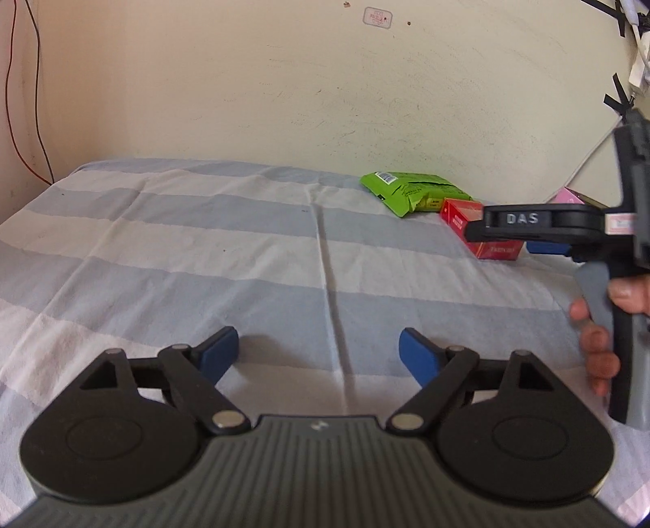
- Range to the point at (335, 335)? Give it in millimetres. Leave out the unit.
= 163
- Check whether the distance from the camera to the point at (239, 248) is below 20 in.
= Yes.
